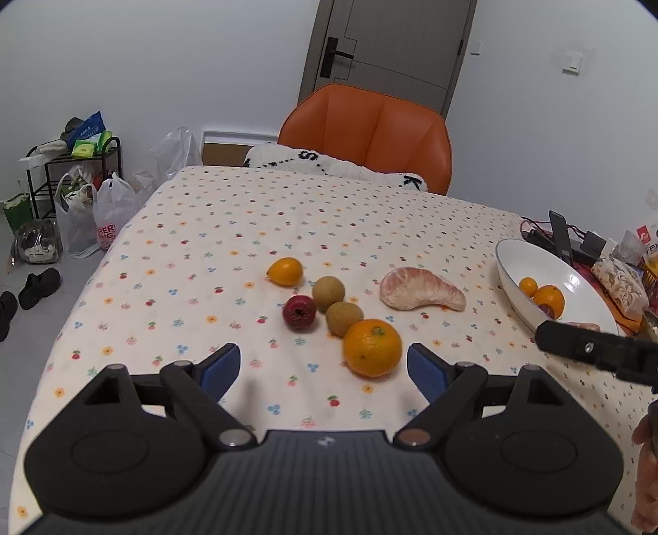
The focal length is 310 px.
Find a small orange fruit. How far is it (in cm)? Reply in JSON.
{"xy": [371, 344], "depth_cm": 18.2}
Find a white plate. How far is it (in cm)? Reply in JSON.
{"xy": [519, 259], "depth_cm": 35.1}
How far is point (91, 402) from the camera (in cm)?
6.5
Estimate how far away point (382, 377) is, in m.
0.198
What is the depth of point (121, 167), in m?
1.425
